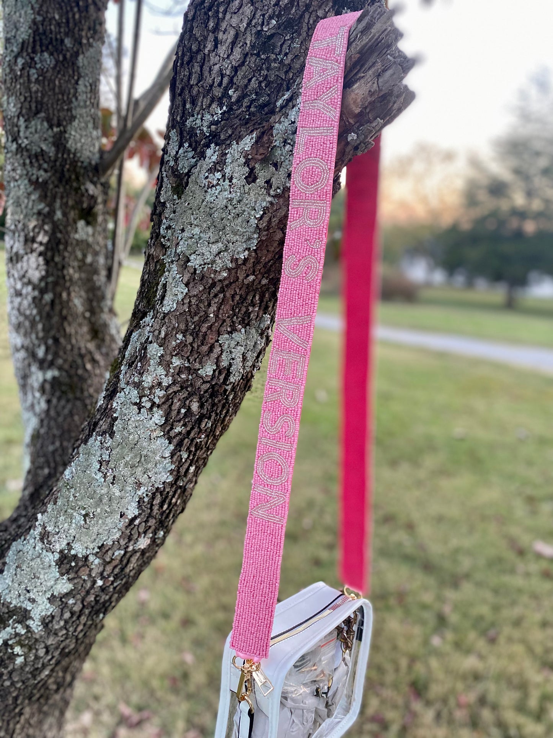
Please tell me whether the pink beaded strap at pixel <292, 336> or the tree branch at pixel <139, 114> is farther from the camera.
=> The tree branch.
how big is the gold clasp at pixel <245, 679> lengthwise
Answer in metres. A rough figure will do.
=> 0.05 m.
Quick one: depth of the gold clasp at pixel <245, 679> (metres)? A rough figure will do.
=> 0.65 m.
Depth estimate for the gold zipper at pixel <305, 624>, please. Answer in metres. A rough figure will do.
=> 0.70 m.
